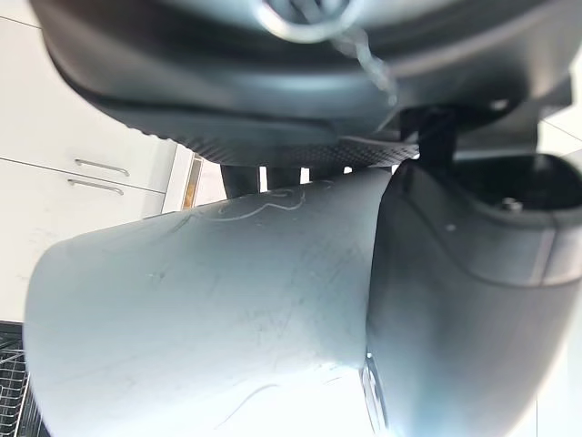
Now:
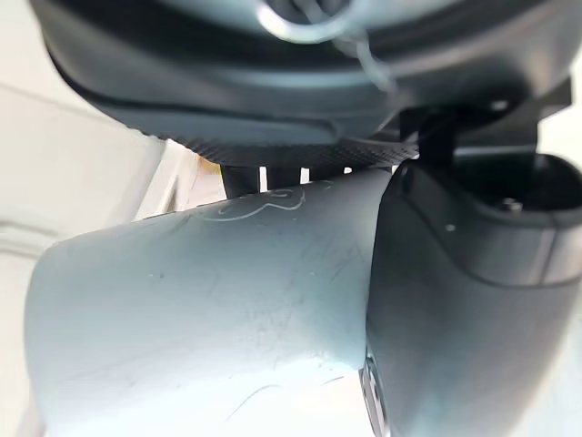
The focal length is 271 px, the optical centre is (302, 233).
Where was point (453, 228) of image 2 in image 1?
on the gripper
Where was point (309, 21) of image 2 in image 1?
moved
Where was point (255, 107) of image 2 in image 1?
on the gripper
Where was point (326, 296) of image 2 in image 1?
moved
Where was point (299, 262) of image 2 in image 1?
moved
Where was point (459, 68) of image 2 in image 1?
on the gripper
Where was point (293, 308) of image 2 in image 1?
moved
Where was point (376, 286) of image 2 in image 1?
on the gripper
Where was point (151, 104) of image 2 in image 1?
on the gripper
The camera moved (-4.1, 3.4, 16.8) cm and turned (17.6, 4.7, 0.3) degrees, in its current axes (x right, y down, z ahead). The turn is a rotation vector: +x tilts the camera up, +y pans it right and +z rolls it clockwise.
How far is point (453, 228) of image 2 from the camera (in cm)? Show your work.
Same point in image 1: it moves with the camera, so can't triangulate
Depth by eye ≈ 4.5 cm
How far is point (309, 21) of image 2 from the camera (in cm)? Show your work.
Same point in image 1: it moved, so can't triangulate
Depth by eye ≈ 4.2 cm
